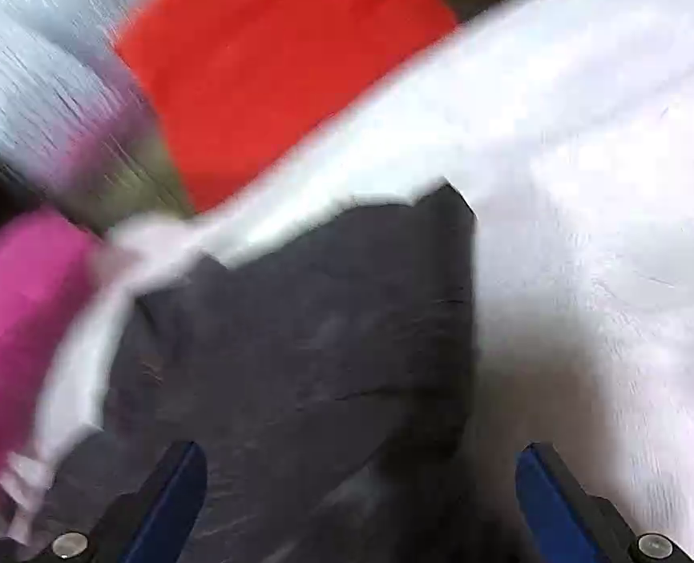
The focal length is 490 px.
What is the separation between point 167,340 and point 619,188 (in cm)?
32.9

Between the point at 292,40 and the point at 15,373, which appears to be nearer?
the point at 15,373

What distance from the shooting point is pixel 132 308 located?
43.6cm

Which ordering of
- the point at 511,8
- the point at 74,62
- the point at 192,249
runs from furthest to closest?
1. the point at 74,62
2. the point at 192,249
3. the point at 511,8

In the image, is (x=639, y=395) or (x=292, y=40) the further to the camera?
(x=292, y=40)

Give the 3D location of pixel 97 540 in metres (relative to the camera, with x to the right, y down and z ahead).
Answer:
(-0.045, 0.045, 0.070)

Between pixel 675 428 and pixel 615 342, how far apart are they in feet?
0.14

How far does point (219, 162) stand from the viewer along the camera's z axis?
1.890ft

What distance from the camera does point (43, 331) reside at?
42.3 cm

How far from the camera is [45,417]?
46.2 cm

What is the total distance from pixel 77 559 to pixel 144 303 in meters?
0.40

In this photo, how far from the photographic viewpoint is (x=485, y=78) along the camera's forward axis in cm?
34.1

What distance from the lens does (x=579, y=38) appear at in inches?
11.69

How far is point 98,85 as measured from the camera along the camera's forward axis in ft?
2.30

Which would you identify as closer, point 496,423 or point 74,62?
point 496,423

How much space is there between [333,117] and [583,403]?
0.43 meters

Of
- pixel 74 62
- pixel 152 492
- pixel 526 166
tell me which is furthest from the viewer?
pixel 74 62

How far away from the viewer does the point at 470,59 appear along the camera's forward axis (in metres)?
0.38

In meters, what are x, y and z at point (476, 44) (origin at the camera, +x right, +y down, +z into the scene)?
(0.112, -0.210, 0.387)

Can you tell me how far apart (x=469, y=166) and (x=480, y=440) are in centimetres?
17.1

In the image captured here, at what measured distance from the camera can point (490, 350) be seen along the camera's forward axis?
20.1 cm

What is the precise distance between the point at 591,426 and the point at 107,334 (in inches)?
17.12

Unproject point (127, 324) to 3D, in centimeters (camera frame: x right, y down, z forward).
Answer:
(-20.5, 3.9, 42.7)
